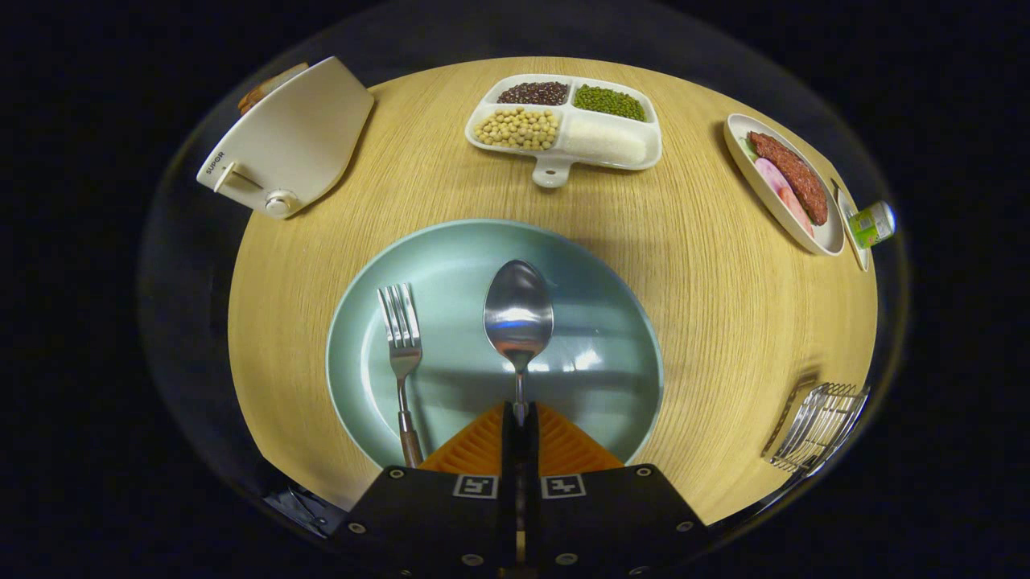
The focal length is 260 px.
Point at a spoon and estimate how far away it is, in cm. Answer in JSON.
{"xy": [517, 308], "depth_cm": 14.5}
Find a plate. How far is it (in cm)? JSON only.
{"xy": [595, 372], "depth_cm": 14.7}
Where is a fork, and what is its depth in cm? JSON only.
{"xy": [395, 294], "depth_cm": 16.1}
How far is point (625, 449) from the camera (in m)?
0.128
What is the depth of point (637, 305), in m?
0.130
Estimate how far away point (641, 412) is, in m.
0.130
